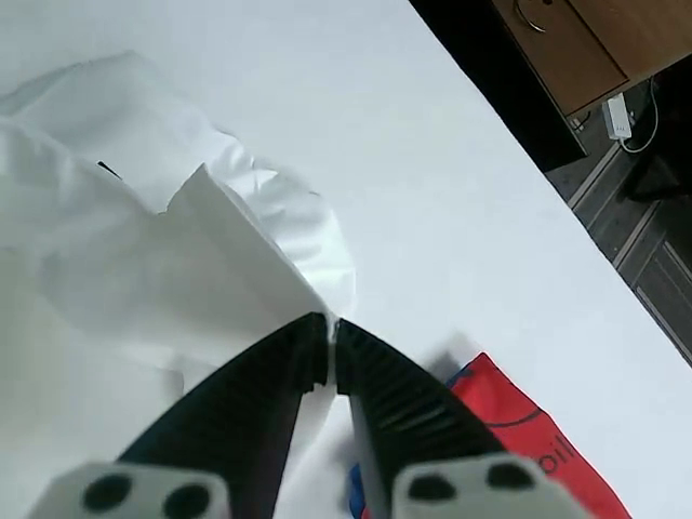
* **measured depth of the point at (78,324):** 28.3 cm
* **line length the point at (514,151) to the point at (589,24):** 100.4 cm
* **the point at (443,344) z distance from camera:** 37.8 cm
